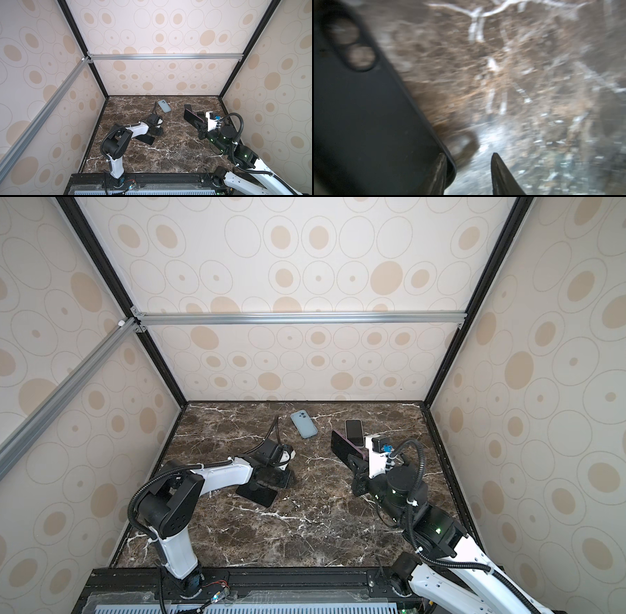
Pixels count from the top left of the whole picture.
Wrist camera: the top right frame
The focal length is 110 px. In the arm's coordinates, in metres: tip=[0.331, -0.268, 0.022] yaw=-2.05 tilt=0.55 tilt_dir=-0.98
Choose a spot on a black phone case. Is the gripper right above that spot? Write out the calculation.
Black phone case: pixel (364, 110)
Going straight down, the gripper lands at: (463, 153)
Offset right in the image ≈ -0.077 m
Offset up in the image ≈ 0.042 m
Image right, in the arm's axes = (cos(yaw), sin(yaw)) = (cos(-2.05), sin(-2.05)) = (-0.461, -0.887)
Image up, in the arm's axes = (-sin(yaw), cos(yaw)) = (0.887, -0.461)
Move = offset right × image right + offset up × image up = -0.077 × (-0.461, -0.887) + 0.042 × (0.887, -0.461) = (0.073, 0.049) m
Goal = tip + move = (0.331, -0.268) + (0.073, 0.049) = (0.404, -0.219) m
Distance to move = √(0.073² + 0.049²) = 0.088 m
Lined up (within 0.02 m)? 0.088 ≥ 0.02, so no
